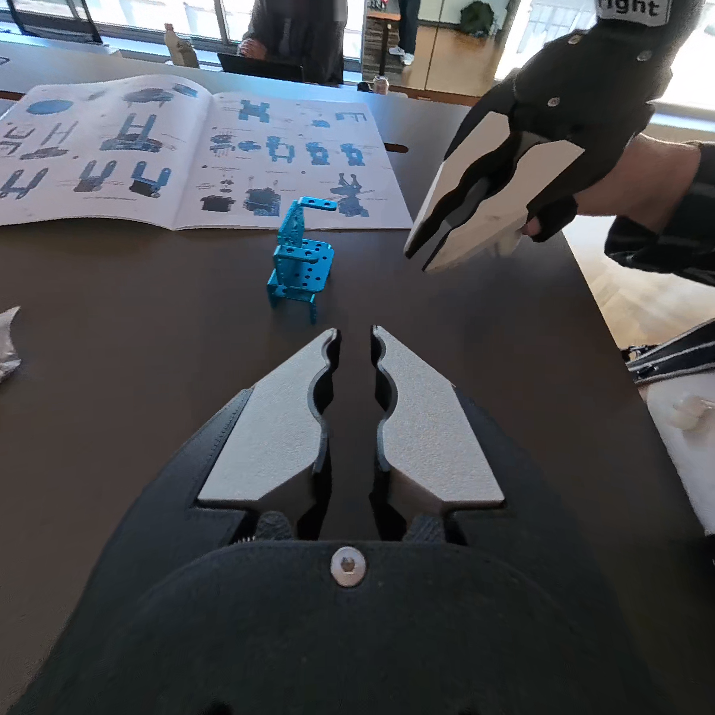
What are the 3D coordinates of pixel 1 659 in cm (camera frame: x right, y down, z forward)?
(-13.4, 11.3, 11.2)

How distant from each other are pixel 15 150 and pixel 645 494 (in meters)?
0.573

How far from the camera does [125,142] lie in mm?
290

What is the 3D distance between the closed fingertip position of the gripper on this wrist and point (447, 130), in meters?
0.405

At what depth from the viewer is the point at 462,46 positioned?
278.0 cm

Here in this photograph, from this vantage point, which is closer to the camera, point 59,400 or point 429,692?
point 429,692

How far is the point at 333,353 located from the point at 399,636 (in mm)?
94

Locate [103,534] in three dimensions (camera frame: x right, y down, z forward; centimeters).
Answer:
(-11.5, 8.0, 13.6)

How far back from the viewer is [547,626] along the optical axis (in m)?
0.043

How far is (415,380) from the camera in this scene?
99mm

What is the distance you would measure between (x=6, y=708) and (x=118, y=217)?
0.276 meters

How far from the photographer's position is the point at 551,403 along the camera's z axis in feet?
0.633

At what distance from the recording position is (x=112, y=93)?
351mm

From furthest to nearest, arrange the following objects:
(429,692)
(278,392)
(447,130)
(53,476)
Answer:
1. (447,130)
2. (53,476)
3. (278,392)
4. (429,692)

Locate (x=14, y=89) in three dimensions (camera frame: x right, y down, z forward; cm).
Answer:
(-41.0, -32.1, 35.9)

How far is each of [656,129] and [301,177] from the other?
402.0 cm

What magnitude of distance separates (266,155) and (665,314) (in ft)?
7.768

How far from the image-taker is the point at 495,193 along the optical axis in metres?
0.178

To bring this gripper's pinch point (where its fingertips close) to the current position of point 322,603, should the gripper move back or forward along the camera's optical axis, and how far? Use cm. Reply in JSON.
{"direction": "back", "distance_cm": 10.7}

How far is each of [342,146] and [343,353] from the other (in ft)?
0.953

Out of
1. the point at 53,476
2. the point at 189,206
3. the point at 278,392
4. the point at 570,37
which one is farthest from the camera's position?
the point at 189,206

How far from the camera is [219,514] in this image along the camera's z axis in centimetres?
6.2

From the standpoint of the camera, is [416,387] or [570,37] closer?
[416,387]

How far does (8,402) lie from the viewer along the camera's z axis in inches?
6.42

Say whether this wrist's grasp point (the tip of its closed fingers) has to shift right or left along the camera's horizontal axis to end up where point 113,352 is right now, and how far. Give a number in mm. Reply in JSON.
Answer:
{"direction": "left", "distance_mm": 150}

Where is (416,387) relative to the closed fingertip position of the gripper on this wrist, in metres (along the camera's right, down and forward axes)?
(0.019, 0.024, -0.057)

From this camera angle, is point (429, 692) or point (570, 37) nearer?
point (429, 692)
